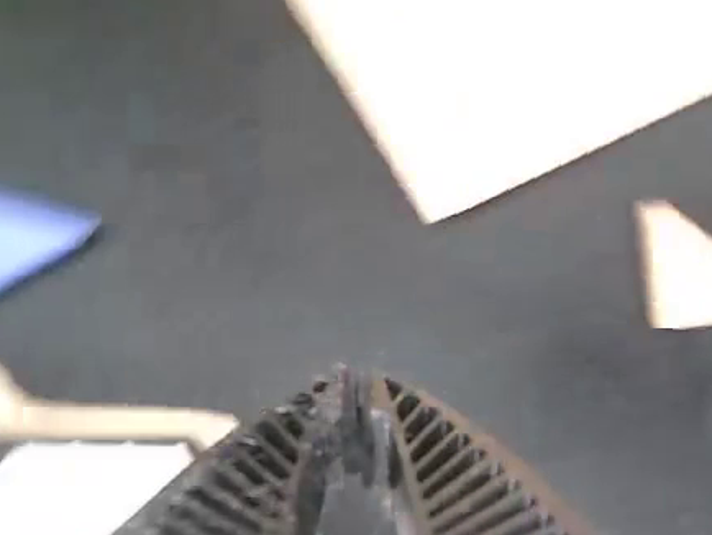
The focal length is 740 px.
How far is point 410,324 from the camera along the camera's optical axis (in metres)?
0.20

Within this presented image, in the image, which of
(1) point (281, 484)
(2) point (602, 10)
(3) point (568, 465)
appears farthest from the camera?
(3) point (568, 465)

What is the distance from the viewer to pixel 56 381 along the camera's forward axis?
0.21 m

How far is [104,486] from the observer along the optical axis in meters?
0.23

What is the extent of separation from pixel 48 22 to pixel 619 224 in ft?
0.48

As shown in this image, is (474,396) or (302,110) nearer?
(302,110)

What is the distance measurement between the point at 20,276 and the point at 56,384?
33 millimetres

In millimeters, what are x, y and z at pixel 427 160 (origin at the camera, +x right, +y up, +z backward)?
(18, 27, -185)

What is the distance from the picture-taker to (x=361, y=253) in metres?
0.20

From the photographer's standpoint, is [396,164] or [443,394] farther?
[443,394]

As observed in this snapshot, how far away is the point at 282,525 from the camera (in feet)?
0.30

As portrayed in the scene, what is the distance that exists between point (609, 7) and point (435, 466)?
0.12 m

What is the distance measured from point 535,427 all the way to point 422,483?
122mm

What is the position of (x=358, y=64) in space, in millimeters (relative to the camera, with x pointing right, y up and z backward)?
(1, 48, -179)

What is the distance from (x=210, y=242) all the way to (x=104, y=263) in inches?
1.13

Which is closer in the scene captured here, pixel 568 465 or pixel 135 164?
pixel 135 164

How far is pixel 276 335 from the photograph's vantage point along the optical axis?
207 mm

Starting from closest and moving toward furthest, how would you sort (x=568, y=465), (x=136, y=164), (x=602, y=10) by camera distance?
(x=602, y=10) → (x=136, y=164) → (x=568, y=465)

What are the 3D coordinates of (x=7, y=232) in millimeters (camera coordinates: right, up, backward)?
(-89, 9, -199)

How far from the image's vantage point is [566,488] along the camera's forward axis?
0.729 ft

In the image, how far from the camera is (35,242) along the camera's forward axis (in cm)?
20.0

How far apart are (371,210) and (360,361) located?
4.4 cm

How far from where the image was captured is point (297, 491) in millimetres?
97
